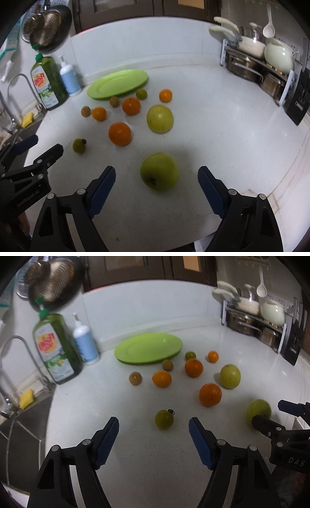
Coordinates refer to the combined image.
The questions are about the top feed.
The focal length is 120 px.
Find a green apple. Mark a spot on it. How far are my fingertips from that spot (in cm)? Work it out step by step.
Where the fingertips would meet: at (157, 166), depth ≈ 12.9 cm
Green apple: at (159, 171), depth ≈ 12.6 cm
Forward = object depth - fingertip depth = 12.6 - 12.9 = -0.3 cm
Right of the fingertips ≈ 0.2 cm
Down from the fingertips ≈ 0.6 cm
Straight-line distance = √(forward² + right² + down²) = √((-0.3)² + 0.2² + 0.6²) = 0.7 cm
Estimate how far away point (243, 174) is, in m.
0.150
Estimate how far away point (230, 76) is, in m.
0.426
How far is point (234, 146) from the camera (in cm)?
18.9
